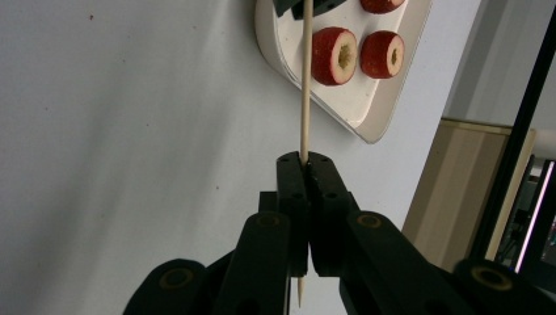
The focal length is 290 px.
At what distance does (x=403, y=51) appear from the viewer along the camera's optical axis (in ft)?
0.636

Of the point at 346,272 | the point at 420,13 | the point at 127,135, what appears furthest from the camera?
the point at 420,13

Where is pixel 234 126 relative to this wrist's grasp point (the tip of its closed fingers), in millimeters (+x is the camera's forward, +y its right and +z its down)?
(18, -29, -21)

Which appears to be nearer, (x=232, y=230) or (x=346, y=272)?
(x=346, y=272)

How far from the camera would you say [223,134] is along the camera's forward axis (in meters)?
0.127

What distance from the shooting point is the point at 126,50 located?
0.090 metres

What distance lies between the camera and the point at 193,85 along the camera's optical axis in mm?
110

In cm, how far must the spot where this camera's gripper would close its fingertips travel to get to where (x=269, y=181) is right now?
5.0

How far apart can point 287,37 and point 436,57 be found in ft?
0.868

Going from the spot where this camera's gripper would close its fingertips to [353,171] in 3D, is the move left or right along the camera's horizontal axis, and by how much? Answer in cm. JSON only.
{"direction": "right", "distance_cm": 5.5}

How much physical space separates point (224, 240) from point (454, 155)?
1.350 meters

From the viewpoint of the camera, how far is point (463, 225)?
1.161 metres

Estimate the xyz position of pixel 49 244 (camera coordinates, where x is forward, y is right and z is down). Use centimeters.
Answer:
(8.7, -7.0, 2.7)

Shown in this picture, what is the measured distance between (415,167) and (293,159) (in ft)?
1.098

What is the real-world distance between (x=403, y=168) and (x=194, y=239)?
0.930ft

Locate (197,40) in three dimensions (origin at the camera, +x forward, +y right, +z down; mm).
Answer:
(107, -30, -44)

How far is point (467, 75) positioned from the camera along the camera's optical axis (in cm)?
131.9

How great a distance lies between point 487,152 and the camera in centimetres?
115.9

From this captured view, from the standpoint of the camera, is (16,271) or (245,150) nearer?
(16,271)

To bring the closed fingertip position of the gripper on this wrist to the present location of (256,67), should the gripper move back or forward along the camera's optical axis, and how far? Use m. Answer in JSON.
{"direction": "forward", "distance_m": 0.019}

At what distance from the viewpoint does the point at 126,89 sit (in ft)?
0.303

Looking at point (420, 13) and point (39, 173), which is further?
point (420, 13)

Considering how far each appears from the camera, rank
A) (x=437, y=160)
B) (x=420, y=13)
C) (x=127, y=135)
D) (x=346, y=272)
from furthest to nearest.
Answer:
(x=437, y=160) → (x=420, y=13) → (x=127, y=135) → (x=346, y=272)

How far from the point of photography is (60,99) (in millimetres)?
80

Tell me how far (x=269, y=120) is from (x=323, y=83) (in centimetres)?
3.5

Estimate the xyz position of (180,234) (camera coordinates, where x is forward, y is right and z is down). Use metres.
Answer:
(0.123, -0.042, 0.033)

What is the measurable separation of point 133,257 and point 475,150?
1.399 m
